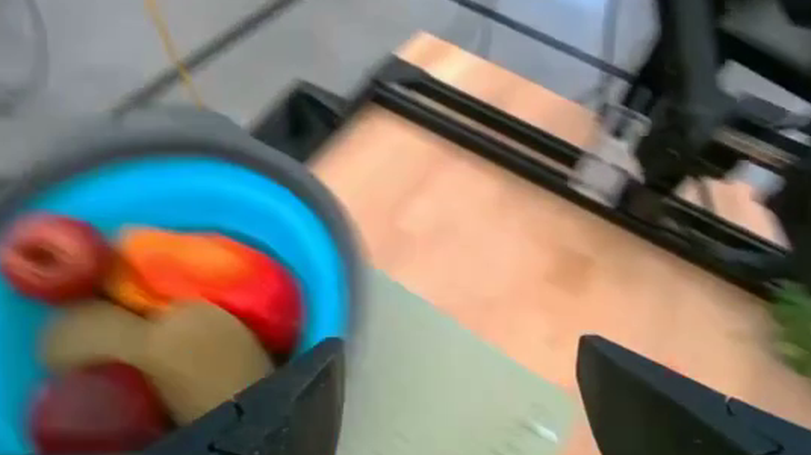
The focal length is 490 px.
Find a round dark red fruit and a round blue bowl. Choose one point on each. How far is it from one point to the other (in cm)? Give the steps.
Round dark red fruit: at (52, 254), depth ≈ 23.4 cm
Round blue bowl: at (179, 174), depth ≈ 28.4 cm
Offset across the image ≈ 6.1 cm
Depth offset = 28.4 − 23.4 = 5.0 cm
Total distance = √(offset across the image² + depth offset²) = √(6.1² + 5.0²) = 7.9 cm
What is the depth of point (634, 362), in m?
0.090
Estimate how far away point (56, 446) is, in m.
0.187
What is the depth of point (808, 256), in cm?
30.4
